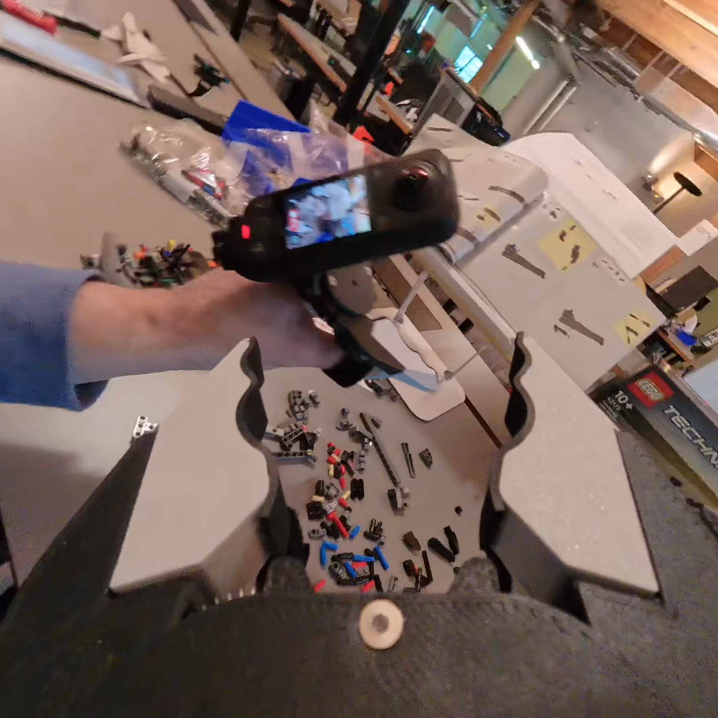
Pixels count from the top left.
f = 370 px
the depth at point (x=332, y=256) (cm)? 18.9 cm
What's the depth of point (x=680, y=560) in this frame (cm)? 5.6 cm
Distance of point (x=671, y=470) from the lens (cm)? 48.5 cm
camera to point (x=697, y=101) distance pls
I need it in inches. 185.9 in
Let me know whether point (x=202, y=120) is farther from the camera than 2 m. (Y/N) N
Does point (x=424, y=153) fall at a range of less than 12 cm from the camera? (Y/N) N
